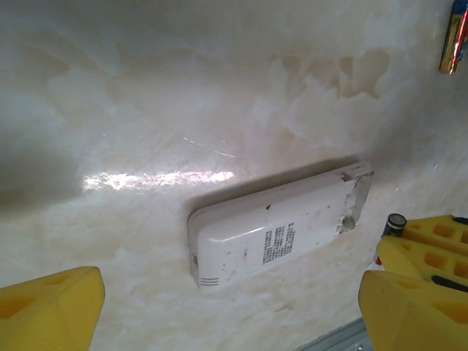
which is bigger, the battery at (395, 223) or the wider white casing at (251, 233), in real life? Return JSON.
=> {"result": "wider white casing"}
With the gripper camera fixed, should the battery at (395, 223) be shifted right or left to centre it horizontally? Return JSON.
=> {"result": "left"}
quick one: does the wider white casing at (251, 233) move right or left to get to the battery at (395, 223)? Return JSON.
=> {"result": "right"}
